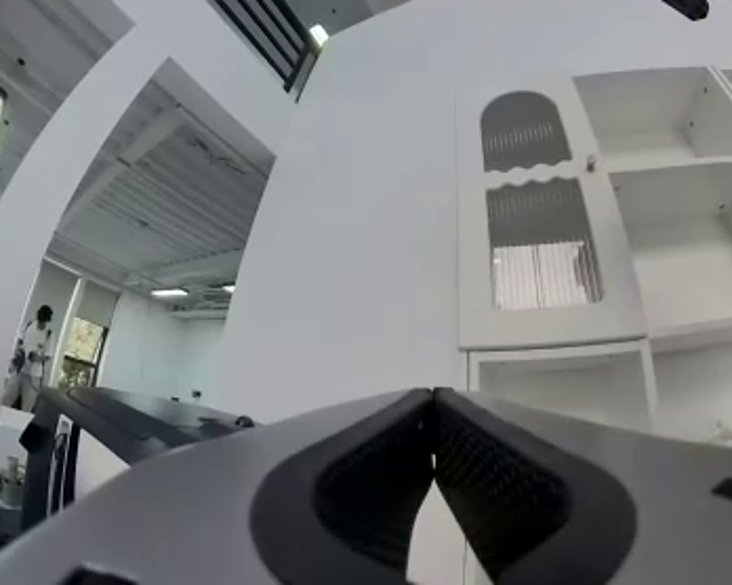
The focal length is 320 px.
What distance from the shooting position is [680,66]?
0.413 metres

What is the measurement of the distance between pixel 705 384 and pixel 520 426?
2.641 feet

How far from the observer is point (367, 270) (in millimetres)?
1048

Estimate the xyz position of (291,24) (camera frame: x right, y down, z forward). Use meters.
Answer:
(-0.661, -2.002, 1.925)

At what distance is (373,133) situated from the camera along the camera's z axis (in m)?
1.294

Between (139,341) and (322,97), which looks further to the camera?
(139,341)

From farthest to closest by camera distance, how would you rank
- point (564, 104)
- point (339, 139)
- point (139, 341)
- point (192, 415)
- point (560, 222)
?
1. point (139, 341)
2. point (339, 139)
3. point (192, 415)
4. point (564, 104)
5. point (560, 222)

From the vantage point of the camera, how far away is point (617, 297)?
1.302ft

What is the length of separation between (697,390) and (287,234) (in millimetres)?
1462

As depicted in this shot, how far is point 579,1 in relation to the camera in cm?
93.1

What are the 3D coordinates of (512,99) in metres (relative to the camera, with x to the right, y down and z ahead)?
(0.332, -0.446, 0.600)

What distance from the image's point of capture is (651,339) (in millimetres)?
377

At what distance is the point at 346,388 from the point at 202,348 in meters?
5.469

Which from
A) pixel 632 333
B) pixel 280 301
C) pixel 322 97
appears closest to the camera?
pixel 632 333

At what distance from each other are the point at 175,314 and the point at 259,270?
229.65 inches

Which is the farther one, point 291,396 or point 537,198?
point 291,396

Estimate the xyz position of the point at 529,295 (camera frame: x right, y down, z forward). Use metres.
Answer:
(0.260, 0.011, 0.471)

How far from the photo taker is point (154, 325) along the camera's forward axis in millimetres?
5840

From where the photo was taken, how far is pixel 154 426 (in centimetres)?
58.8

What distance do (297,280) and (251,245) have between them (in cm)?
43.9

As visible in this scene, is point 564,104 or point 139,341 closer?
point 564,104

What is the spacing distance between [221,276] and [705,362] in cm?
458.2

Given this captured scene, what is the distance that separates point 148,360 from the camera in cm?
566.4
